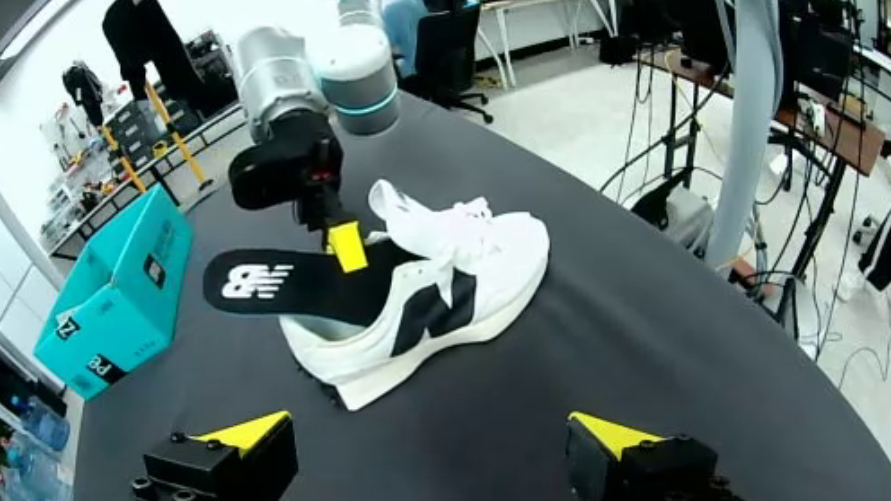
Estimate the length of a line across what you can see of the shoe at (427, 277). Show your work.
True size: about 24.8 cm
Endpoints: (342, 400), (482, 200)
Size in the image = sqrt((482 - 342)^2 + (400 - 200)^2) = 244 px
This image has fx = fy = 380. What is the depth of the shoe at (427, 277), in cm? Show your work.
Depth = focal length * true size / size in the image = 380 * 24.8 / 244 = 38.6 cm
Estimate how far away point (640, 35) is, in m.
2.723
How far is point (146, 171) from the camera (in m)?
2.200
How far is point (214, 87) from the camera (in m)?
2.161
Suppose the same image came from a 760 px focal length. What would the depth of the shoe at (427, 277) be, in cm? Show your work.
Depth = focal length * true size / size in the image = 760 * 24.8 / 244 = 77.2 cm
